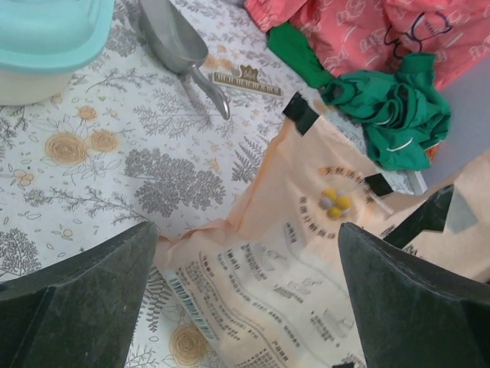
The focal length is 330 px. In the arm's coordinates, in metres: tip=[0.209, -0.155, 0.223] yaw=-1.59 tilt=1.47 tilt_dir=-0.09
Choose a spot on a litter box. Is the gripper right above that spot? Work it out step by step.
Litter box: at (8, 46)
Going straight down, the gripper lands at: (124, 316)
Gap right in the image ~ -0.150 m
Gap up in the image ~ 0.167 m
Image right, in the arm's axes = (cos(yaw), sin(yaw)) = (cos(-1.59), sin(-1.59)) = (-0.019, -1.000)
Image up, in the arm's axes = (-sin(yaw), cos(yaw)) = (1.000, -0.019)
Move = gap right * image right + gap up * image up = -0.150 * (-0.019, -1.000) + 0.167 * (1.000, -0.019) = (0.170, 0.147) m
Target = tip + move = (0.209, -0.155) + (0.170, 0.147) = (0.379, -0.008) m
Length of the move = sqrt(0.170**2 + 0.147**2) = 0.225 m
Lined up (within 0.02 m)? 0.225 >= 0.02, so no
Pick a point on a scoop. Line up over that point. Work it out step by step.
Scoop: at (180, 49)
Going straight down, the gripper lands at: (124, 316)
Gap right in the image ~ -0.005 m (measured parallel to the ground, though from here the point appears right of the landing spot)
Gap up in the image ~ 0.360 m
Image right, in the arm's axes = (cos(yaw), sin(yaw)) = (cos(-1.59), sin(-1.59)) = (-0.019, -1.000)
Image up, in the arm's axes = (-sin(yaw), cos(yaw)) = (1.000, -0.019)
Move = gap right * image right + gap up * image up = -0.005 * (-0.019, -1.000) + 0.360 * (1.000, -0.019) = (0.360, -0.002) m
Target = tip + move = (0.209, -0.155) + (0.360, -0.002) = (0.569, -0.157) m
Length of the move = sqrt(0.360**2 + (-0.002)**2) = 0.360 m
Already lined up (within 0.02 m)? 0.360 >= 0.02, so no
